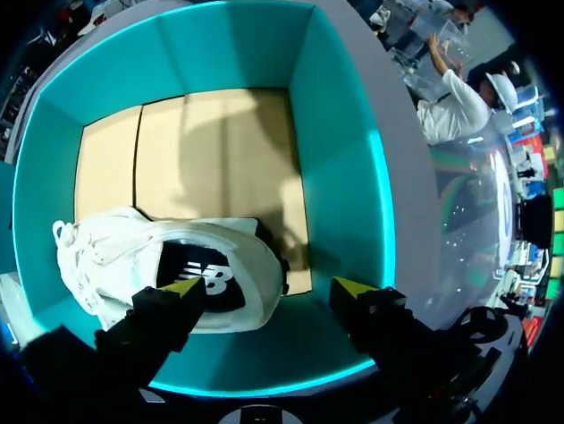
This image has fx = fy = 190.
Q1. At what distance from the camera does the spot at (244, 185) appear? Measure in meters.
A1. approximately 0.211 meters

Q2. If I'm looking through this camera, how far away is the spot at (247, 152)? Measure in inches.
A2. approximately 8.4 inches

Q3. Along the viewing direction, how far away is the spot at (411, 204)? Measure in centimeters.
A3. approximately 26.2 centimeters

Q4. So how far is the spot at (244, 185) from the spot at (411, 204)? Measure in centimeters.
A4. approximately 26.5 centimeters

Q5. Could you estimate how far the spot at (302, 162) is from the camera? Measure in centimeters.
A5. approximately 21.3 centimeters

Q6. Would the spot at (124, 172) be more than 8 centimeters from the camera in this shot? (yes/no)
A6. yes

